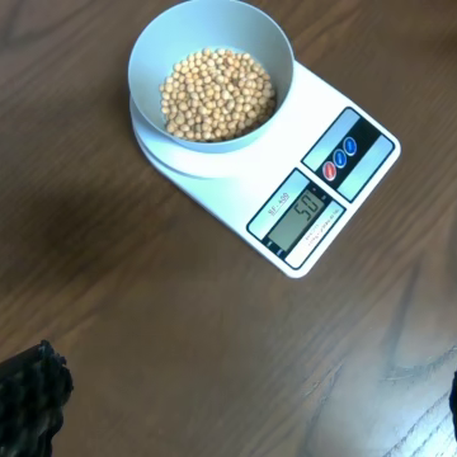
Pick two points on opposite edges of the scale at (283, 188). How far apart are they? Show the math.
Real size ≈ 15.2 cm
Edge pixels: (203, 206), (311, 73)
Apparent size = √((311 - 203)² + (206 - 73)²) = 171 px
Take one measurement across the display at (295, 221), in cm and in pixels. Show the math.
Real size ≈ 5.2 cm
Edge pixels: (277, 243), (317, 195)
Apparent size = √((317 - 277)² + (243 - 195)²) = 62 px
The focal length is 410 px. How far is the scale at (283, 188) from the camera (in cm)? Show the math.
Distance from the camera = focal length × real size / apparent size = 410 × 15.2 / 171 = 36.4 cm
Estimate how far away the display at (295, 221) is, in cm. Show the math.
Distance from the camera = focal length × real size / apparent size = 410 × 5.2 / 62 = 34.4 cm
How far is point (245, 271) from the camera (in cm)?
34.8
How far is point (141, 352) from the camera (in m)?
0.33
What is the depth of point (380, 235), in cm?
35.6
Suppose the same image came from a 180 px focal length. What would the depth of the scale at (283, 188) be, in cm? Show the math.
Distance from the camera = focal length × real size / apparent size = 180 × 15.2 / 171 = 16.0 cm
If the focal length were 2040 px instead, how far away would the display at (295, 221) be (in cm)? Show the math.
Distance from the camera = focal length × real size / apparent size = 2040 × 5.2 / 62 = 171.1 cm
